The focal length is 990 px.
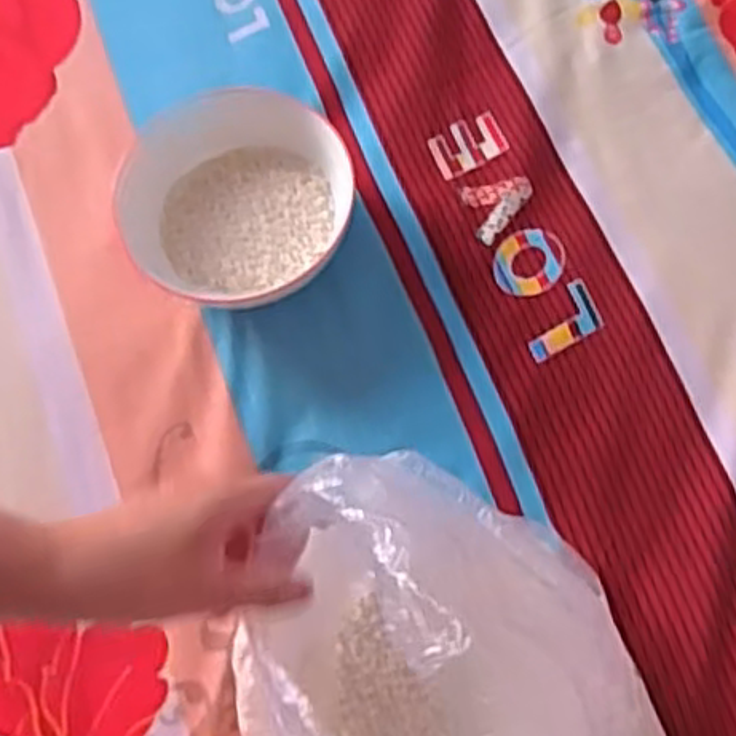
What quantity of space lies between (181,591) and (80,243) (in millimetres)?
292

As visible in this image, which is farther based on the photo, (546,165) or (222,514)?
(546,165)

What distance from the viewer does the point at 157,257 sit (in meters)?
0.622

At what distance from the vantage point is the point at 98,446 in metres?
0.626

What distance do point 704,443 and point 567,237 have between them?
0.155 meters

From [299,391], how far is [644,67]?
327mm

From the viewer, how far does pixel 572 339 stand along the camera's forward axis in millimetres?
609

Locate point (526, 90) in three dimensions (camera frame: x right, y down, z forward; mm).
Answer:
(110, -193, 658)

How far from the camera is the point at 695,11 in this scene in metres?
0.670

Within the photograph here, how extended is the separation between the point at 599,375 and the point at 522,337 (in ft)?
0.173

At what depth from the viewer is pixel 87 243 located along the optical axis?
0.656 metres

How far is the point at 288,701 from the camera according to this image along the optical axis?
0.447m

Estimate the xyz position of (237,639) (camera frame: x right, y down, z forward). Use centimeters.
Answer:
(-6.7, 14.1, 56.7)

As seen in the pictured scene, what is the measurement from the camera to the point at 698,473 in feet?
1.920

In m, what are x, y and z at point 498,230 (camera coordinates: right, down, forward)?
(0.086, -0.090, 0.631)

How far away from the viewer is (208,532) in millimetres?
451

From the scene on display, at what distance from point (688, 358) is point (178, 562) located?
1.098ft

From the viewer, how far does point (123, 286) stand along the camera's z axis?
646 millimetres

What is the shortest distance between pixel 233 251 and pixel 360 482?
0.757 ft
